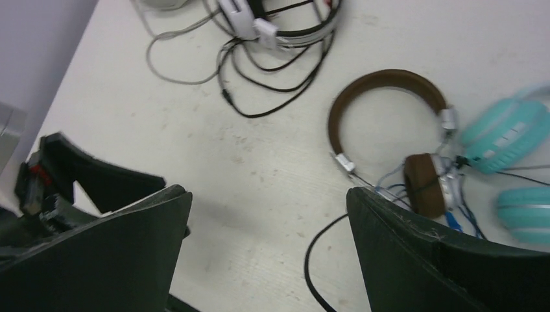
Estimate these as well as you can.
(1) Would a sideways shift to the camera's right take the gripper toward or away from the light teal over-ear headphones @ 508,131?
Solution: toward
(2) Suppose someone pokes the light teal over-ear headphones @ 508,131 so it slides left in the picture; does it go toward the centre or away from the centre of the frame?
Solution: toward the centre
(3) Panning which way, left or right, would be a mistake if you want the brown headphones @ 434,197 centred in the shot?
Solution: left
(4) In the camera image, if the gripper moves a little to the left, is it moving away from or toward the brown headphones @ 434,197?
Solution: away from
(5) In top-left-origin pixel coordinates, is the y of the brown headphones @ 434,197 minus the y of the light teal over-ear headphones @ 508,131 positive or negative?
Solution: positive
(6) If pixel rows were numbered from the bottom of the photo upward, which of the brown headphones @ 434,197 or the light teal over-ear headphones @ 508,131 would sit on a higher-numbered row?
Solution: the light teal over-ear headphones
